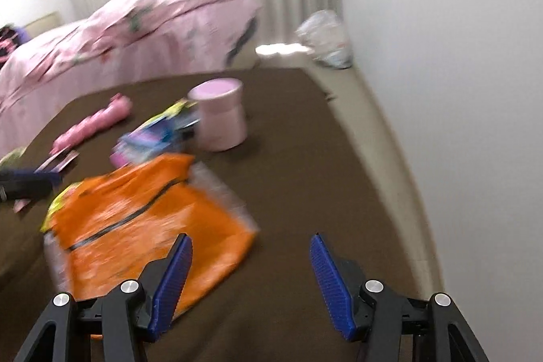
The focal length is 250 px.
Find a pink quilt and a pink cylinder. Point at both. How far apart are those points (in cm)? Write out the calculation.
Pink quilt: at (145, 36), depth ≈ 48.9 cm
Pink cylinder: at (218, 97), depth ≈ 23.8 cm
Offset in the image plane ≈ 34.4 cm
Depth offset = 48.9 - 23.8 = 25.1 cm
Distance = sqrt(offset in the image plane^2 + depth offset^2) = sqrt(34.4^2 + 25.1^2) = 42.6 cm
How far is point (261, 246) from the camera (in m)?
0.18
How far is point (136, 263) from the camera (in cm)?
15.4
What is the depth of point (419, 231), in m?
0.67
